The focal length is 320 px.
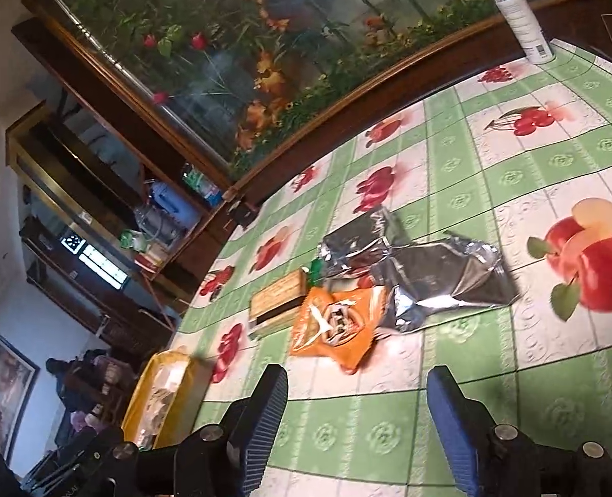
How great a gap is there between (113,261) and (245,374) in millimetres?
2474

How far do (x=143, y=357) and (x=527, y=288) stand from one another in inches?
187.94

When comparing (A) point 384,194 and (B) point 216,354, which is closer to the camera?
(A) point 384,194

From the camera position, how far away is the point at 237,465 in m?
0.067

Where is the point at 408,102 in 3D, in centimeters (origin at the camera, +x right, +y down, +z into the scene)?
(36.0, -56.4, 106.5)

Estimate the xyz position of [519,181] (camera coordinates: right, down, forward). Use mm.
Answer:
(168, -61, 210)

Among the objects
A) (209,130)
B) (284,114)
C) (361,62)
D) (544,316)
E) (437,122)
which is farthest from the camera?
(209,130)

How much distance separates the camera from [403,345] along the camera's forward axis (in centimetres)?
19.5

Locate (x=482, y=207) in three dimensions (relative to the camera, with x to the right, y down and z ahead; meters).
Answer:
(0.139, -0.036, 0.225)

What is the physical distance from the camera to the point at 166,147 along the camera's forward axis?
1.642 m

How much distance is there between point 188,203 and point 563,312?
1818 mm

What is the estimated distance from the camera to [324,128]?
123.7 cm

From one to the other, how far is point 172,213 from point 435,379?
74.28 inches

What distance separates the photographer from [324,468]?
170mm

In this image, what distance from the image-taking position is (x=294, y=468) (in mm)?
186

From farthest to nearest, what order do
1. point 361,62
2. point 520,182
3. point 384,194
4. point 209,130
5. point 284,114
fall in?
point 209,130 → point 284,114 → point 361,62 → point 384,194 → point 520,182

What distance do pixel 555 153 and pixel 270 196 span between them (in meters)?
0.629

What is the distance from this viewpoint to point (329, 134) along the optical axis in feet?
4.095

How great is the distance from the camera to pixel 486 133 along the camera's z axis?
288 mm

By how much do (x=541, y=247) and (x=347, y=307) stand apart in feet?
0.480

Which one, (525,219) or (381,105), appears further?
(381,105)

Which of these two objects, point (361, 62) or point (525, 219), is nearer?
point (525, 219)

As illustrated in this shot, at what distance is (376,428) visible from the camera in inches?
6.52
